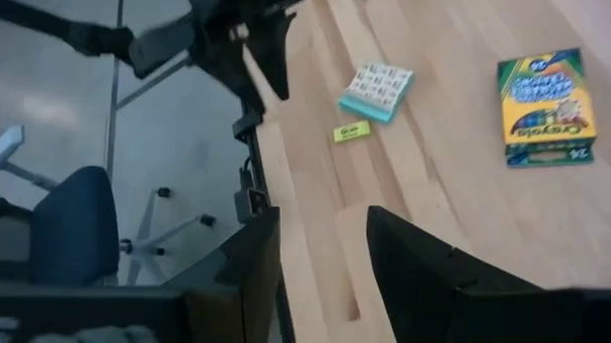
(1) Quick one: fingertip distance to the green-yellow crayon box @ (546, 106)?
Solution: About 335 mm from the green-yellow crayon box @ (546, 106).
